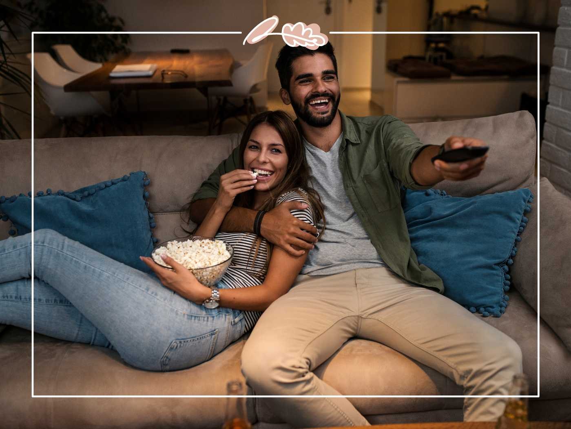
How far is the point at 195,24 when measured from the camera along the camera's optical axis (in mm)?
5852

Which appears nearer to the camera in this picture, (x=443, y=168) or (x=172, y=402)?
(x=443, y=168)

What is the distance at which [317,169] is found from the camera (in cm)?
165

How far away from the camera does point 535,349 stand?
1.36 metres

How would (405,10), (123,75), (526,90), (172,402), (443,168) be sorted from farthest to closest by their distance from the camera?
(405,10) → (526,90) → (123,75) → (172,402) → (443,168)

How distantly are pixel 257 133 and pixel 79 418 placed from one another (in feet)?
2.88

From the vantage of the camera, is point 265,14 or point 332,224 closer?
point 332,224

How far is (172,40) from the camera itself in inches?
231

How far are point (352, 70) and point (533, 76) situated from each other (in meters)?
2.37

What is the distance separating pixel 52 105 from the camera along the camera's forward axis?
385cm

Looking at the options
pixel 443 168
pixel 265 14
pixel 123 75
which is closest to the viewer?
pixel 443 168

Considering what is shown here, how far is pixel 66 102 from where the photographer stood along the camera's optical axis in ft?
12.6

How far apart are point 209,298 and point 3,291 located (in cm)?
53

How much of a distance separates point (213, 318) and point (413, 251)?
2.08 feet

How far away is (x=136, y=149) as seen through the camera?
5.97 ft

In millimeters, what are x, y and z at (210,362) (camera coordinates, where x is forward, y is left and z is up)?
(1380, 190, -374)

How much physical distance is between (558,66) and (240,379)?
171 centimetres

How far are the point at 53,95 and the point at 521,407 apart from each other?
373 cm

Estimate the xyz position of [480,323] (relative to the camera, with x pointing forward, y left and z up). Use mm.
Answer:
(1316, -470, -263)

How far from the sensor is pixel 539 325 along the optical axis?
1440 mm

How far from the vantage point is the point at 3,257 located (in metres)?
1.37

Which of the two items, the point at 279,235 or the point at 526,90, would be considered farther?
the point at 526,90

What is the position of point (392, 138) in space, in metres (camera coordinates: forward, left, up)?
(1.57, -0.31, 0.22)
